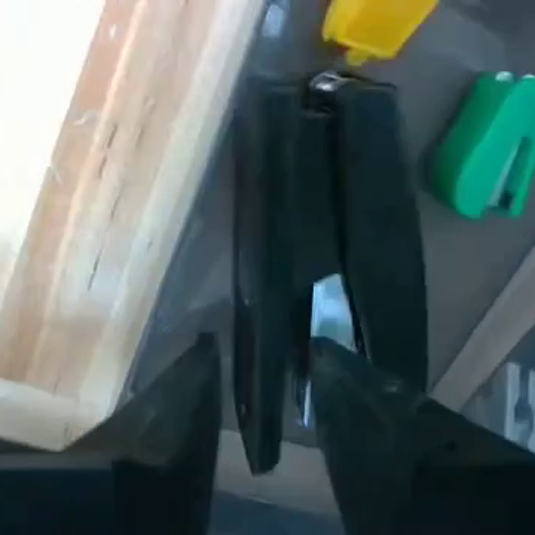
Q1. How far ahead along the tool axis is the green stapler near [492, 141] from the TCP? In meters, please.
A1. 0.054 m

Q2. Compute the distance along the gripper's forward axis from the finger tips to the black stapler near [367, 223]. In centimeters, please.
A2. 0.5 cm

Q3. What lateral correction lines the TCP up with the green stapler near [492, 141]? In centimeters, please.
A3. right 7.2 cm

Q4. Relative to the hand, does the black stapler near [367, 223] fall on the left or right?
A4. right

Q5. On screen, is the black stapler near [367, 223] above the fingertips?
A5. yes

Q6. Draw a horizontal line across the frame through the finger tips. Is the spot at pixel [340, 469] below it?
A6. yes

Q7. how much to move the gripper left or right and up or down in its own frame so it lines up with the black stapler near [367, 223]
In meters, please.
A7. right 0.021 m, up 0.030 m

